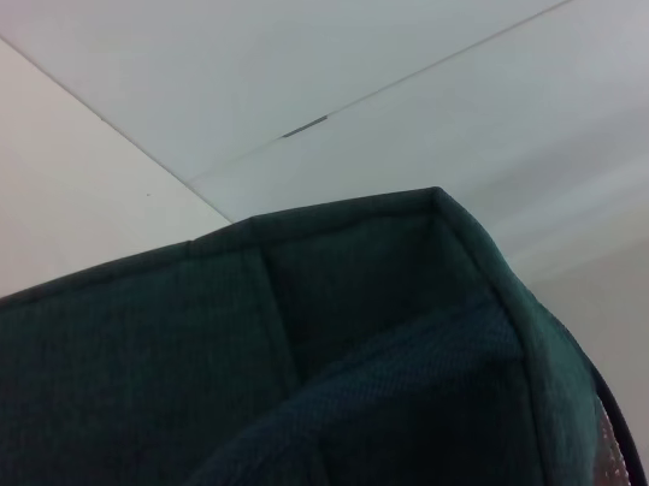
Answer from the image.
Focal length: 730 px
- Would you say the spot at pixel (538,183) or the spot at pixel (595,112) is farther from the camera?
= spot at pixel (538,183)
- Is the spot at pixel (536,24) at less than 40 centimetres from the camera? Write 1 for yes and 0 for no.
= 0
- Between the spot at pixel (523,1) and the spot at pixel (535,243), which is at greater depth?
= spot at pixel (535,243)
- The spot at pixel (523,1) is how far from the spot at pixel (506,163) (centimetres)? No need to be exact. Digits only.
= 33
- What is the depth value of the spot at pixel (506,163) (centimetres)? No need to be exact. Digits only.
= 89
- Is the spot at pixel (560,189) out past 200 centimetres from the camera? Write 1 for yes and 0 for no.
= 0
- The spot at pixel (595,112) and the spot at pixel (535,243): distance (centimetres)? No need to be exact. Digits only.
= 47
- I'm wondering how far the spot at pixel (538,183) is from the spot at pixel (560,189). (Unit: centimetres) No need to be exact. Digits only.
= 8
